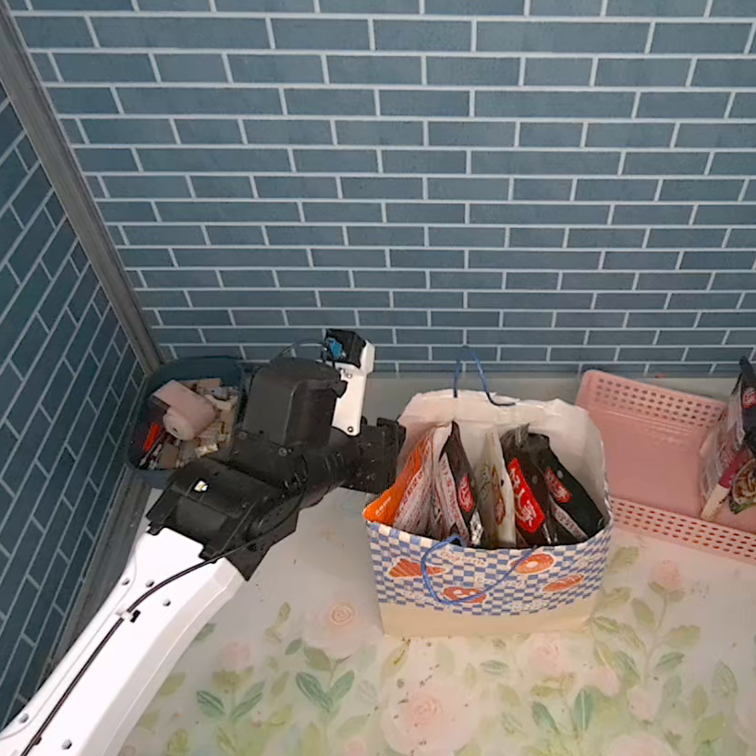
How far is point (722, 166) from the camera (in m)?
0.97
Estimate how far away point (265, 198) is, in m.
1.00
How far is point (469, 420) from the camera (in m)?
0.87
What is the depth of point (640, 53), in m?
0.85
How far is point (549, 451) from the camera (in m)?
0.80
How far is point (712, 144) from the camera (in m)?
0.94
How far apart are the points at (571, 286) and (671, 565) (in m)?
0.47
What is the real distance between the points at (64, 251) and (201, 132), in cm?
27.3
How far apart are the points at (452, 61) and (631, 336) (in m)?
0.56
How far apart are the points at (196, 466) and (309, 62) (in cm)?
60.9
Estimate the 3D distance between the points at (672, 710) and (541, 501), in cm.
34.1
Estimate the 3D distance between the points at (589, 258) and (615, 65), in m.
0.29
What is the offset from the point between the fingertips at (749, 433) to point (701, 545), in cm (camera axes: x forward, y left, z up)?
10.5, 2.6, -16.3
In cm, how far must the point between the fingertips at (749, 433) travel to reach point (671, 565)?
23.1
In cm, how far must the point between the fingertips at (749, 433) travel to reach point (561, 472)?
28.3
